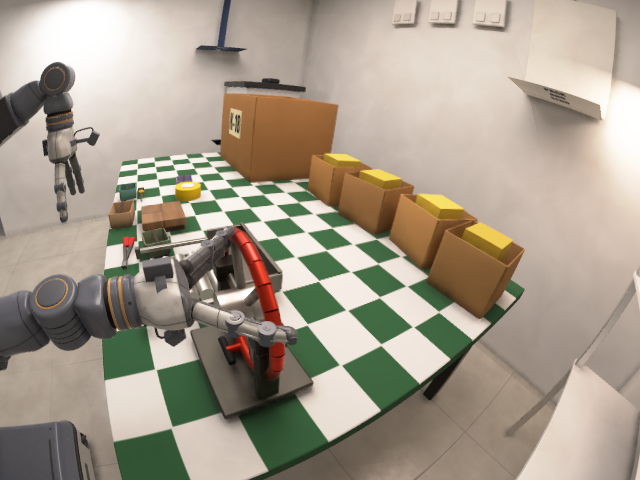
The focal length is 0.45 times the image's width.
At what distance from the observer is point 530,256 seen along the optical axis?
4.326 ft

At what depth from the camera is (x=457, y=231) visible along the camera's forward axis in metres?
0.85

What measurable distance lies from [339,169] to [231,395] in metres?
1.02

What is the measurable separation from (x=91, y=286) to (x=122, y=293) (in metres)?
0.04

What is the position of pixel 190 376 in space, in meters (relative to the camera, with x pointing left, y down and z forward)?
(0.249, 0.262, 0.472)

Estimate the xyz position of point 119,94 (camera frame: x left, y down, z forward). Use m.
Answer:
(1.824, -1.324, 1.940)

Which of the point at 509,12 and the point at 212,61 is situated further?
the point at 212,61

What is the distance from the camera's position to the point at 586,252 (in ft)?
3.37

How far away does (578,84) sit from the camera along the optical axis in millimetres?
851

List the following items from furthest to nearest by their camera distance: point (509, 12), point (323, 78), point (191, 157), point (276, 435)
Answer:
point (323, 78)
point (191, 157)
point (509, 12)
point (276, 435)

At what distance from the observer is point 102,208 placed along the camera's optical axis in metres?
2.33

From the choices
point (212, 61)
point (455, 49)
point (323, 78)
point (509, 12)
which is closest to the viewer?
point (509, 12)

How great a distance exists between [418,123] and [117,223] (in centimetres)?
186.9

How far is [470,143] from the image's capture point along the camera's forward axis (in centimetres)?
152.5

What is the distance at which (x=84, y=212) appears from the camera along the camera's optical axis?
2.22m

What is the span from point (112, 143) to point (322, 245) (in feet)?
8.03

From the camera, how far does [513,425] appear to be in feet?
3.33

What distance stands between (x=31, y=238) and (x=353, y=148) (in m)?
3.26

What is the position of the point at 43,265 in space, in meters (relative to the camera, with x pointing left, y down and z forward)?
(2.238, 0.206, 1.559)

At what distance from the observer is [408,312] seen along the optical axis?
29.05 inches

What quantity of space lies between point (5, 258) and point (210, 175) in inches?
89.49

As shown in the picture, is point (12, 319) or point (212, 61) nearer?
point (12, 319)
